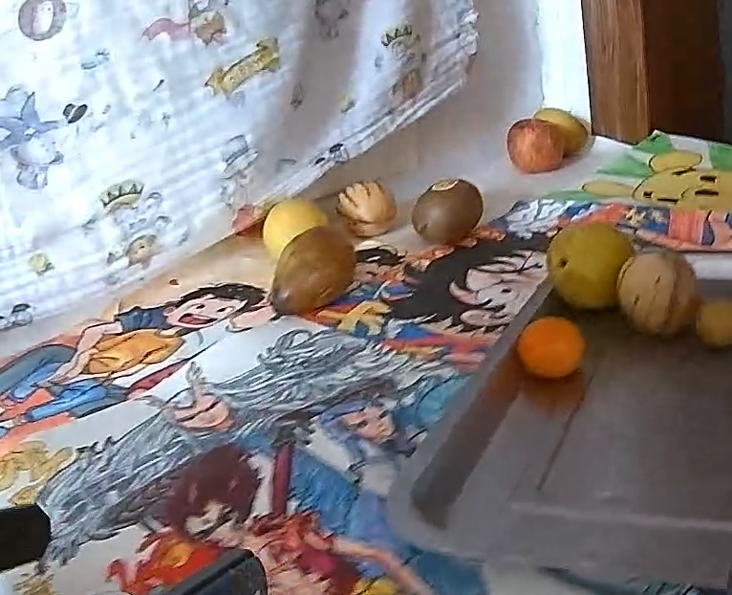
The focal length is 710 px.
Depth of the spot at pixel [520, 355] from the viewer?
Roughly 36 centimetres.
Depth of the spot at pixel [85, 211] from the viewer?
Roughly 49 centimetres.
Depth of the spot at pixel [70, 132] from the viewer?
Roughly 48 centimetres.
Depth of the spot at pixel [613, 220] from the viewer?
Roughly 54 centimetres.
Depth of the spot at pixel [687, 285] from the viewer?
Roughly 36 centimetres.
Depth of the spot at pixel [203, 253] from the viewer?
Roughly 60 centimetres.
